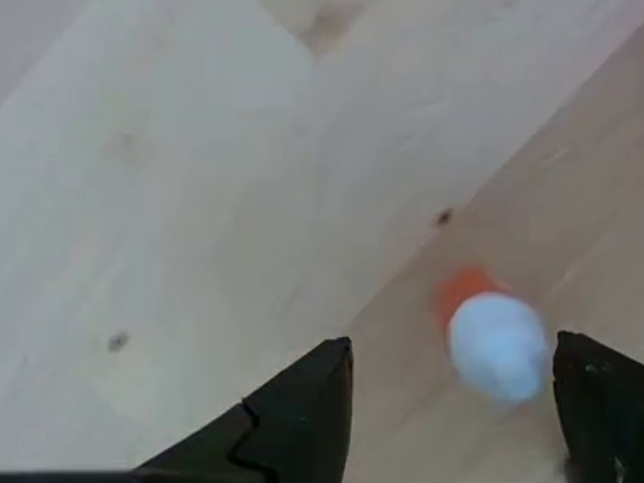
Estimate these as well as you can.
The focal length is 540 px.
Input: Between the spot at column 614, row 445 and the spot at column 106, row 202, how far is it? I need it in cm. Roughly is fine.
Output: Roughly 12 centimetres.
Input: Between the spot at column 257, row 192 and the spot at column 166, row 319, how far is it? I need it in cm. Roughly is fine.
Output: Roughly 4 centimetres.
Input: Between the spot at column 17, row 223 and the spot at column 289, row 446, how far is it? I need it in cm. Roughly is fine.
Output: Roughly 11 centimetres.
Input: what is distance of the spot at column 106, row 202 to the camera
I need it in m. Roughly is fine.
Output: It's 0.14 metres away.
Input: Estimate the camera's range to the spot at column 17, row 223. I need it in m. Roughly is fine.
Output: Maybe 0.14 metres.
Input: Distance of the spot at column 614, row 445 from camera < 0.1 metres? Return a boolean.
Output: true
